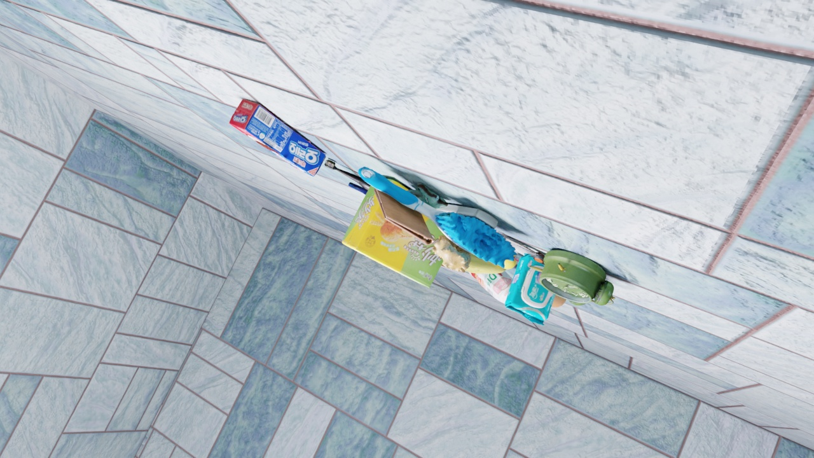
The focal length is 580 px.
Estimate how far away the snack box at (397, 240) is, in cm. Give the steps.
Opposite edges: (353, 218), (441, 264)
True size across the line of sight ≈ 20.7 cm
Size in pixels = √((441 − 353)² + (264 − 218)²) = 99 px
Depth = focal length × true size / size in pixels = 580 × 20.7 / 99 = 121.3 cm
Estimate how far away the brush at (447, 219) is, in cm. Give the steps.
Opposite edges: (360, 168), (515, 256)
True size across the line of sight ≈ 32.3 cm
Size in pixels = √((515 − 360)² + (256 − 168)²) = 178 px
Depth = focal length × true size / size in pixels = 580 × 32.3 / 178 = 105.2 cm
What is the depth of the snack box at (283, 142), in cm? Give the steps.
Opposite edges: (236, 108), (321, 164)
True size across the line of sight ≈ 19.9 cm
Size in pixels = √((321 − 236)² + (164 − 108)²) = 102 px
Depth = focal length × true size / size in pixels = 580 × 19.9 / 102 = 113.2 cm
